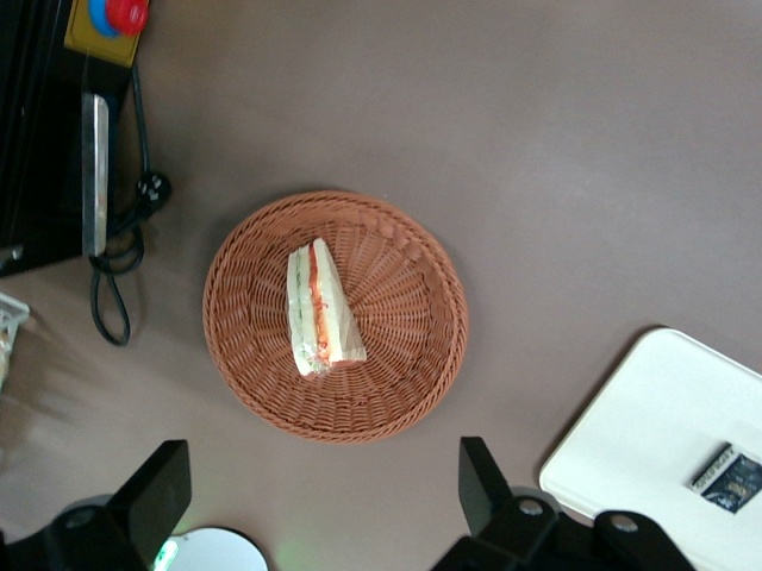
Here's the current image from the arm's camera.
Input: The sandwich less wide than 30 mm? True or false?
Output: False
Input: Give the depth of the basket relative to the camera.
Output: 549 mm
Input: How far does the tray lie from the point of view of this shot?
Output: 574 mm
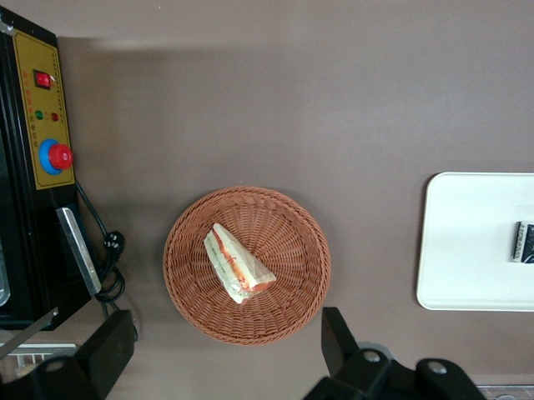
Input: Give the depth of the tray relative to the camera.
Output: 602 mm
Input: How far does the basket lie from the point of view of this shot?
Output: 609 mm
